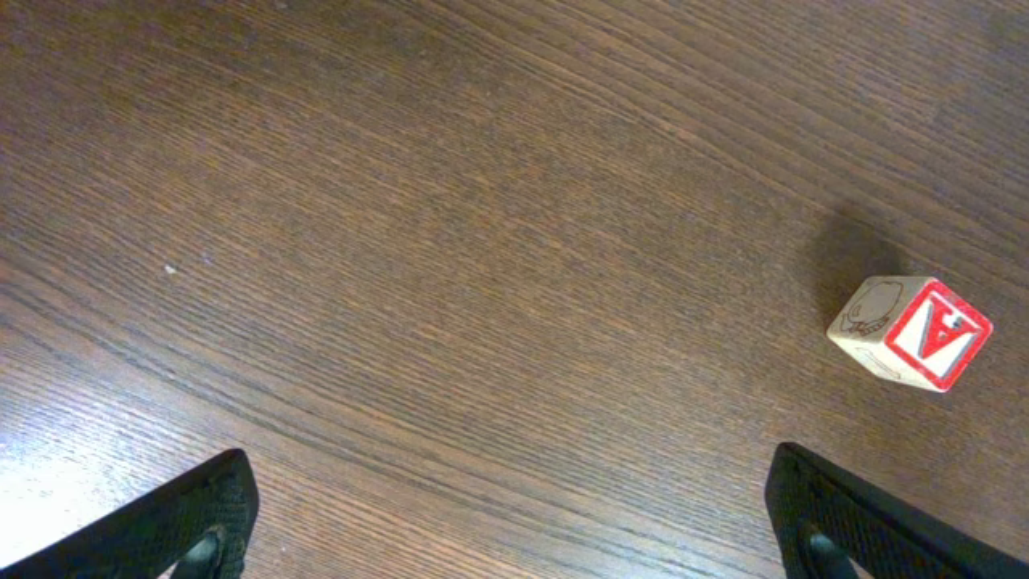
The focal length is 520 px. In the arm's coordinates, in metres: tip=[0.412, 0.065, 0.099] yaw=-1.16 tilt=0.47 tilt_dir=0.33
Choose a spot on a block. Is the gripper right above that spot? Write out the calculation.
Block: pixel (912, 332)
Where the gripper would land: (503, 381)
Offset right in the picture: about 0.139 m
Offset up in the picture: about 0.021 m
Picture right, in the arm's axes = (cos(yaw), sin(yaw)) = (cos(-1.16), sin(-1.16)) = (0.399, -0.917)
Picture up, in the arm's axes = (-sin(yaw), cos(yaw)) = (0.917, 0.399)
Move = offset right * picture right + offset up * picture up = 0.139 * (0.399, -0.917) + 0.021 * (0.917, 0.399) = (0.075, -0.119) m
Target = tip + move = (0.412, 0.065) + (0.075, -0.119) = (0.487, -0.054) m
Distance to move = sqrt(0.075^2 + (-0.119)^2) = 0.141 m
Lined up (within 0.02 m)? 0.141 >= 0.02, so no
